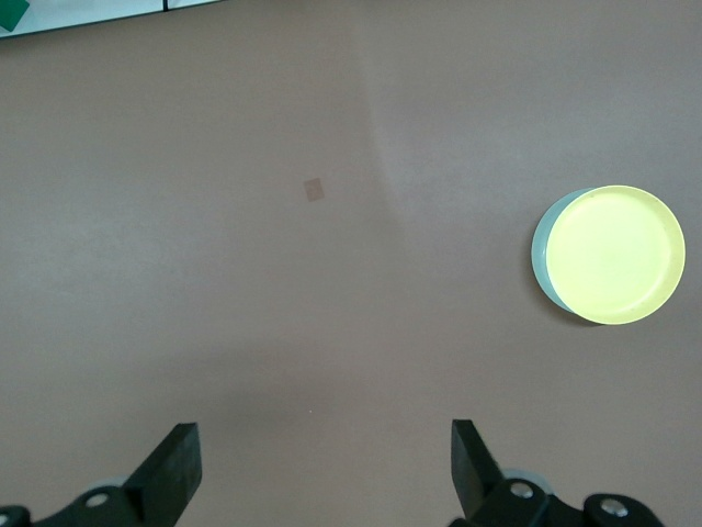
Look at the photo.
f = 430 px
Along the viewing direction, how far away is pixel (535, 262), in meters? 0.591 meters
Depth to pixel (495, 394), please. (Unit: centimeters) 60.5 centimeters
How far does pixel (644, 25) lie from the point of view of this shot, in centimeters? 58.0 centimeters
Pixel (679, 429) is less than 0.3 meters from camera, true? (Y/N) N
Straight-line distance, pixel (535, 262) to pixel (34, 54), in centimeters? 77.0 centimeters
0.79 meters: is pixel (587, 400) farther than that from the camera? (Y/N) N
